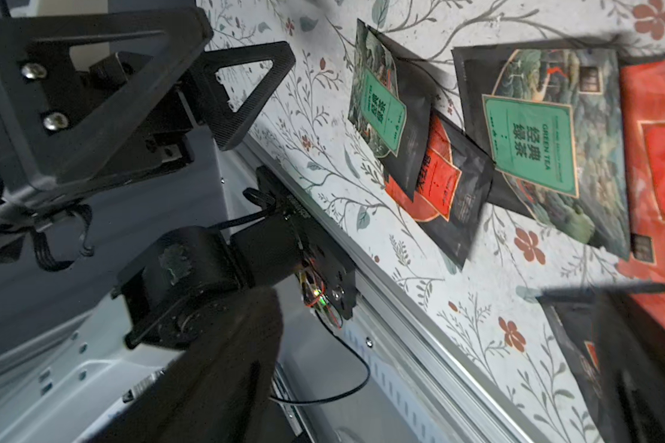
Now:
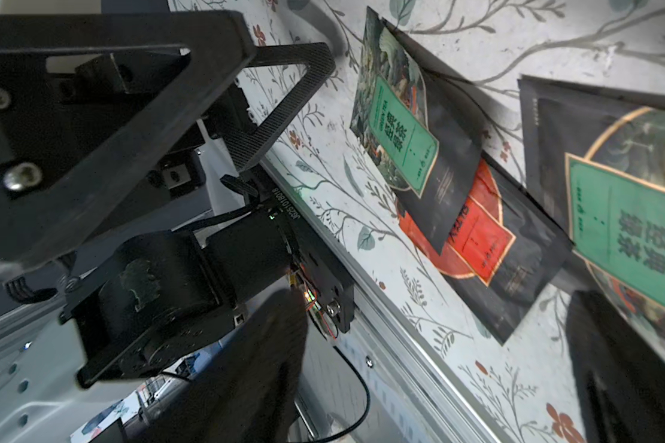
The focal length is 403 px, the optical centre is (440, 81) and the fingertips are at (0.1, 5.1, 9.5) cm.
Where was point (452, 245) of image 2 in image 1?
[421, 192]
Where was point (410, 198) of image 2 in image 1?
[390, 159]
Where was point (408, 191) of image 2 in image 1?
[389, 154]
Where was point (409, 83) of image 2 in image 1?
[385, 67]
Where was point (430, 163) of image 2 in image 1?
[401, 125]
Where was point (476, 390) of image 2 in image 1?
[451, 331]
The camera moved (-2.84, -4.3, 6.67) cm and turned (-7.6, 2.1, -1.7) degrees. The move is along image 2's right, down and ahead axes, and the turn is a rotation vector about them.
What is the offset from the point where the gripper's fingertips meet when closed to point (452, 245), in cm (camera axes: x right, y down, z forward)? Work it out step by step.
Same point in image 1: (421, 192)
Lens distortion: small
With the camera's turn undone = (421, 192) rotated by (7.6, -2.1, 1.7) degrees = (404, 136)
Parallax in y = 136 - 245 = -109 px
Pixels from centre = 136 - 81 = 55 px
Depth = (focal length × move down - pixels from centre × move ahead) / parallax = (403 × (-4.3) - 55 × 6.67) / (-109) = (-1732.9 - 366.85) / (-109) = -2099.75 / (-109) = 19.3 cm
Right of the camera ≈ 0.6 cm
Down from the camera ≈ 7.3 cm
Offset = (right, down, depth) - fingertips = (0.6, 7.3, 19.3) - (0.1, 5.1, 9.5) = (0.5, 2.2, 9.8) cm
Is that point where the fingertips would close? no
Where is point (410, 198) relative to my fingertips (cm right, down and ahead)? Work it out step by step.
Same point in image 1: (390, 159)
Lens distortion: small
With the camera's turn undone = (390, 159) rotated by (7.6, -2.1, 1.7) degrees = (374, 103)
Parallax in y = 103 - 198 = -95 px
Pixels from centre = 103 - 81 = 22 px
Depth = (focal length × move down - pixels from centre × move ahead) / parallax = (403 × (-4.3) - 22 × 6.67) / (-95) = (-1732.9 - 146.74) / (-95) = -1879.64 / (-95) = 19.8 cm
Right of the camera ≈ -1.5 cm
Down from the camera ≈ 5.4 cm
Offset = (right, down, depth) - fingertips = (-1.5, 5.4, 19.8) - (0.1, 5.1, 9.5) = (-1.6, 0.3, 10.3) cm
Is that point where the fingertips would close? no
